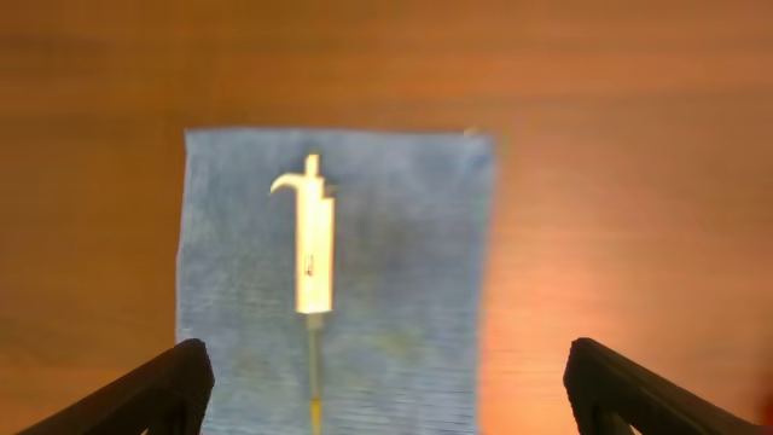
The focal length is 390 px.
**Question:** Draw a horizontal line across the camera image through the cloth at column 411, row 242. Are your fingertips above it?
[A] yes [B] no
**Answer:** [B]

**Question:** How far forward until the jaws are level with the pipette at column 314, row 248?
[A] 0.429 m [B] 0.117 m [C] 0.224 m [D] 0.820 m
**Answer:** [C]

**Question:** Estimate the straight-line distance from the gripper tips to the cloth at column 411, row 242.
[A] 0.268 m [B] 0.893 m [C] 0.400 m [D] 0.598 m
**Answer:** [A]

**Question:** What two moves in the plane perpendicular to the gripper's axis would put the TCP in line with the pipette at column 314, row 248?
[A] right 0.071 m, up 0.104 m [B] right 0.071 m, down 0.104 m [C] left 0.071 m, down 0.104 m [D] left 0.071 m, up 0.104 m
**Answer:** [C]

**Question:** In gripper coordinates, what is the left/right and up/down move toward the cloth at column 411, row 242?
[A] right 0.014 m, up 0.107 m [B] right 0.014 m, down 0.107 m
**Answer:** [B]

